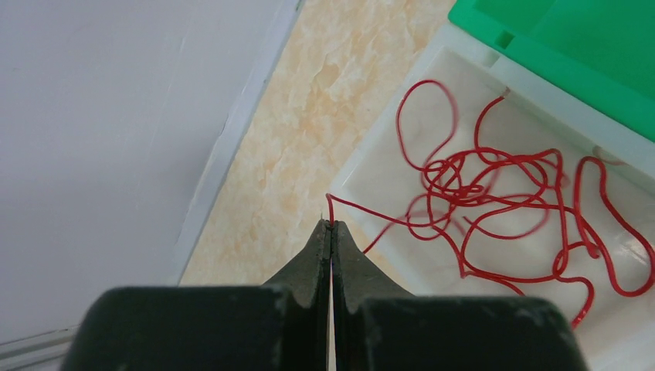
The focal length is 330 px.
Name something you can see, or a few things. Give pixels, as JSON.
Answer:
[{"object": "red cable", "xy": [494, 185]}]

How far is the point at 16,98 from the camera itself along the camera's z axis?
28.9 centimetres

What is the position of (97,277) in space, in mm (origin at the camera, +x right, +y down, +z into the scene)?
(-329, 128, 462)

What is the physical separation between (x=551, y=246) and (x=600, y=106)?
0.346ft

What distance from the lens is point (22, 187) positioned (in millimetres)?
334

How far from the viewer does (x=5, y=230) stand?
0.35 metres

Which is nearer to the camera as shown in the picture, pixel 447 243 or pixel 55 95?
pixel 447 243

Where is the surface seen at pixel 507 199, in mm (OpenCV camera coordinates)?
(117, 10, 222)

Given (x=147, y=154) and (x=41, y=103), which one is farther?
(x=147, y=154)

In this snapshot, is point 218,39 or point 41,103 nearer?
point 41,103

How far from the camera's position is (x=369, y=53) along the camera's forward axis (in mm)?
301

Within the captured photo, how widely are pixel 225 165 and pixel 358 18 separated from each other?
9.93 inches

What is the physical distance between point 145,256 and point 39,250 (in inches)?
5.06

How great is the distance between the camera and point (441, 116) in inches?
8.91

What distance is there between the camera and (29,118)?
30.4cm

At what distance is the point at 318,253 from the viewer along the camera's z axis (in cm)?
10.3

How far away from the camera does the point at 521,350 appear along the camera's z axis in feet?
0.10

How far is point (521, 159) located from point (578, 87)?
0.09 meters
